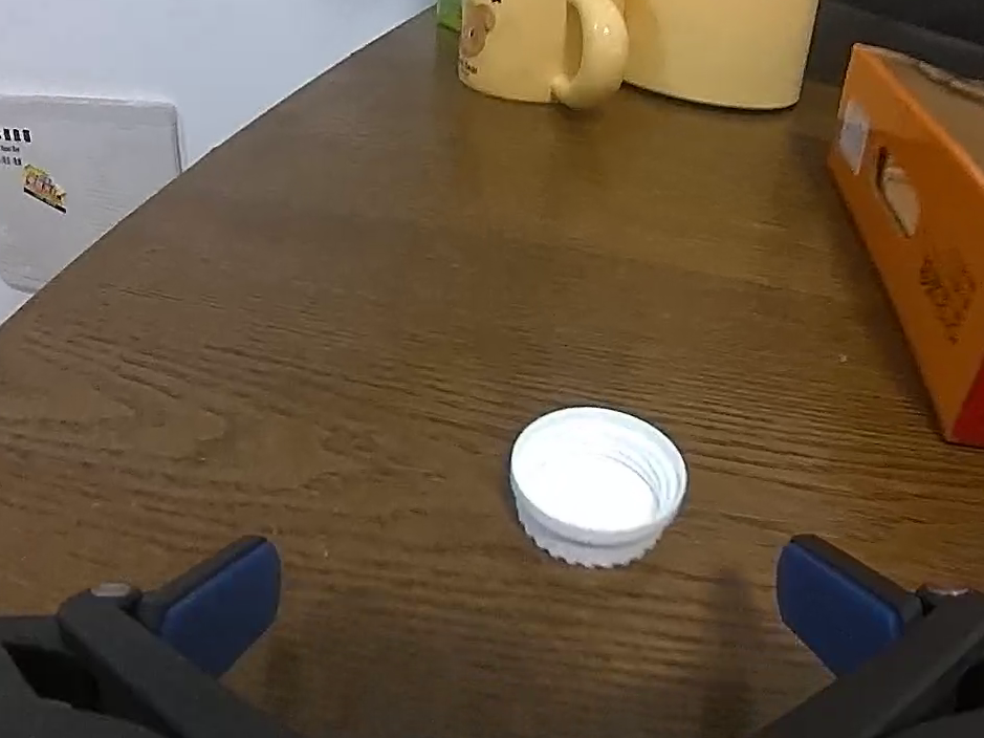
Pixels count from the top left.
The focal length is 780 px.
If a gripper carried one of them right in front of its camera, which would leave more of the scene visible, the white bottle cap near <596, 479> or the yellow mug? The white bottle cap.
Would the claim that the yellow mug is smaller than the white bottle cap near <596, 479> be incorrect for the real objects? Yes.
